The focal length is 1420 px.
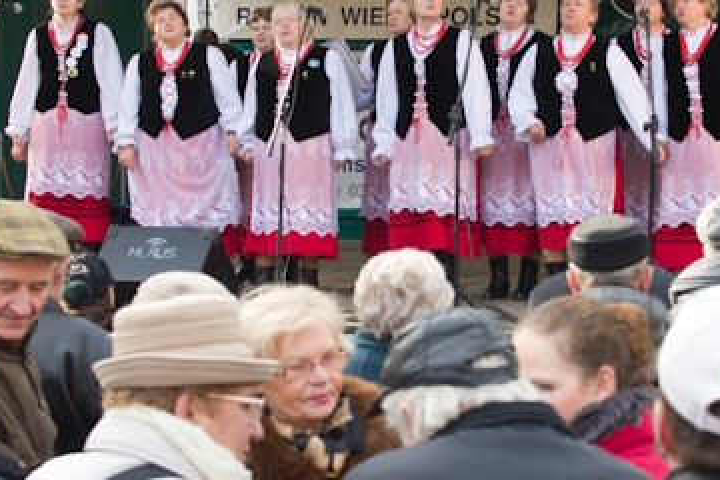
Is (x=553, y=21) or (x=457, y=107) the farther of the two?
(x=553, y=21)

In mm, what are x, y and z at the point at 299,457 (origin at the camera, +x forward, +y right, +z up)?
(2468, -105, -376)

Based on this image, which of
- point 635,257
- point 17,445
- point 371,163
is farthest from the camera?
point 371,163

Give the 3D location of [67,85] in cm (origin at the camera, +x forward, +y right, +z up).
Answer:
(824, -166, 88)

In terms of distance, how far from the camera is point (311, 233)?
794 centimetres

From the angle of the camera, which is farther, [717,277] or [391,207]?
[391,207]

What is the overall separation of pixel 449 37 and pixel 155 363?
19.6ft

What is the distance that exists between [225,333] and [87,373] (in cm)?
143

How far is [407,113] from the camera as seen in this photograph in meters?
7.87

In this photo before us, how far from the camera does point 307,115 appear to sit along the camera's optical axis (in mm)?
7861

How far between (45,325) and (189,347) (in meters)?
1.49

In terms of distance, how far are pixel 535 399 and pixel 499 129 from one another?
609 cm

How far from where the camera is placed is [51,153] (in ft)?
27.1

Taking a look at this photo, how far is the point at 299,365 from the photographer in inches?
104

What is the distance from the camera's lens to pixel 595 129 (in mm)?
7557

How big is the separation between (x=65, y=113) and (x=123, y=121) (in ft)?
1.31

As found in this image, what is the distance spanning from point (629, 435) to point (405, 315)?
98 centimetres

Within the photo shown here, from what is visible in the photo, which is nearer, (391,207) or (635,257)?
(635,257)

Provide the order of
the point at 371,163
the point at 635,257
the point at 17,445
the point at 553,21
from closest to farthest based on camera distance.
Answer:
the point at 17,445 < the point at 635,257 < the point at 371,163 < the point at 553,21

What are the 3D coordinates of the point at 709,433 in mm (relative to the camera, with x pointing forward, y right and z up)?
(1428, 356, -197)

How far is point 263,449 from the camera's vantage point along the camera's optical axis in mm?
2439

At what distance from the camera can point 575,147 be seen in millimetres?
7593

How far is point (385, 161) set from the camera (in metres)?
8.12
